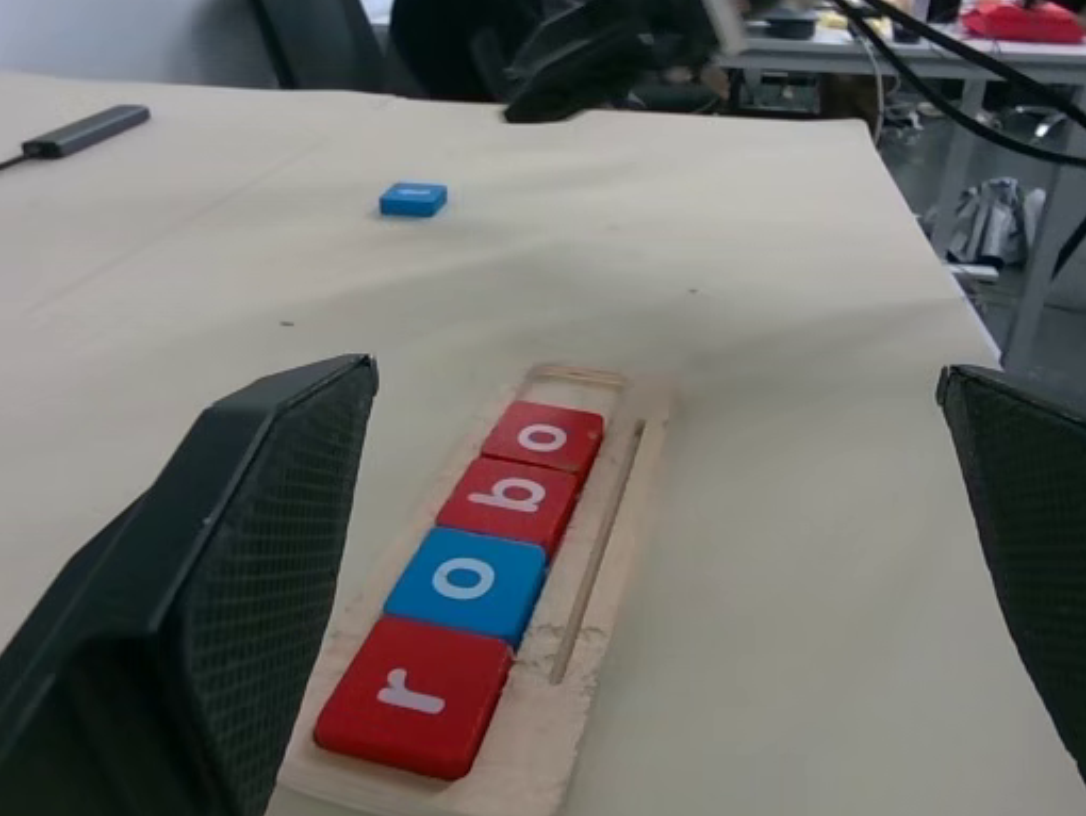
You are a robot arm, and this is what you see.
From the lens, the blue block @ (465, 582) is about 22 centimetres away.
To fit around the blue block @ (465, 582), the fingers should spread 4 centimetres.
